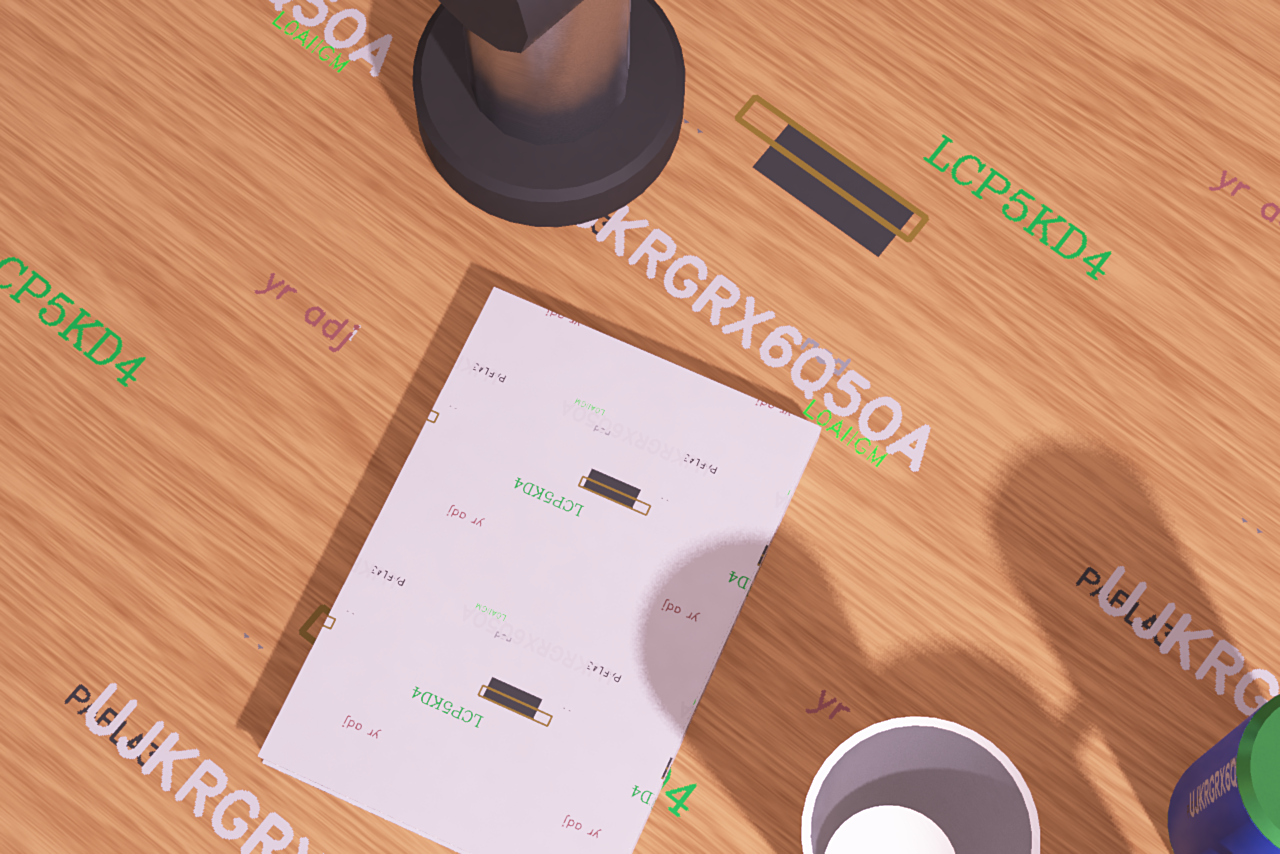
I'd like the distance from the camera to the spot at 551,324. (in centimeters)
Answer: 105.3 cm
What's the z-distance of the spot at 501,78 from the camera? (in centimeters)
Answer: 100.8 cm
So how far away from us is the spot at 579,794 in this picture? (in centimeters)
Answer: 99.1 cm
What's the z-distance of the spot at 674,723 from the camera? (in centimeters)
Answer: 100.0 cm
Is the spot at 515,657 nearer than 240 cm to the camera or not? (Y/N)
Answer: Y
